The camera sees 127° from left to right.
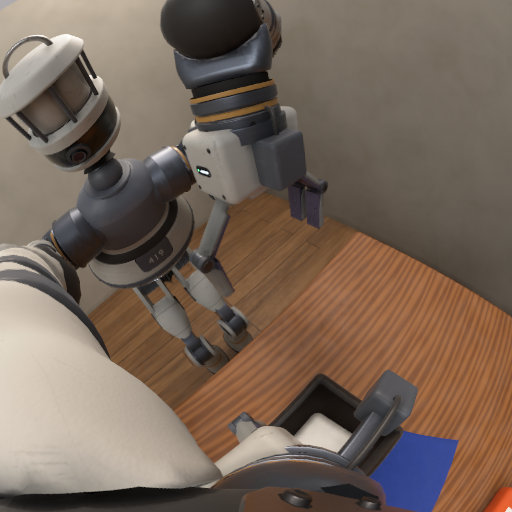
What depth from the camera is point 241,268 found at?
1574mm

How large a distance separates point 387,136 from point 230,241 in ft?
4.319

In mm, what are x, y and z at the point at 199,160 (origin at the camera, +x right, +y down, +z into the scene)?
(-40, -67, 150)

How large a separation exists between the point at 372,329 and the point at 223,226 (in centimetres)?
35.3

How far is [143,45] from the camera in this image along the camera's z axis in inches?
37.11

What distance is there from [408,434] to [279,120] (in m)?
0.447

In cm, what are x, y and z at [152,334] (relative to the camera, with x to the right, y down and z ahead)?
(-66.6, 50.5, 133.2)

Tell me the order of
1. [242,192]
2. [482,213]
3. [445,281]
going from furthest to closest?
[482,213]
[445,281]
[242,192]

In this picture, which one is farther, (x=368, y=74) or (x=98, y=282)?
(x=98, y=282)

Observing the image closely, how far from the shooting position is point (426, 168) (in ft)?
3.004

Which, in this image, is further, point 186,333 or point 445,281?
point 186,333

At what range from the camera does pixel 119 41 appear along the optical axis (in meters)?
0.824

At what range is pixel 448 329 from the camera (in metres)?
0.328

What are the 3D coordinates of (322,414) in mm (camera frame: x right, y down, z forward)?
(69, 165, 195)

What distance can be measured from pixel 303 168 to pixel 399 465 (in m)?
0.431

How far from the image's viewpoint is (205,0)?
6.8 centimetres

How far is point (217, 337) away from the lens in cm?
124.8

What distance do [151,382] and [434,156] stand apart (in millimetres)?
1947

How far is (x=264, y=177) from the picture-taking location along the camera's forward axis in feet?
0.504

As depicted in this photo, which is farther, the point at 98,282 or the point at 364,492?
the point at 98,282

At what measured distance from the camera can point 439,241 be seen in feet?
3.570

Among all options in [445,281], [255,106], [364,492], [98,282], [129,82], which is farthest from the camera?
[98,282]

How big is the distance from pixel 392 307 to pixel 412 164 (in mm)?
993
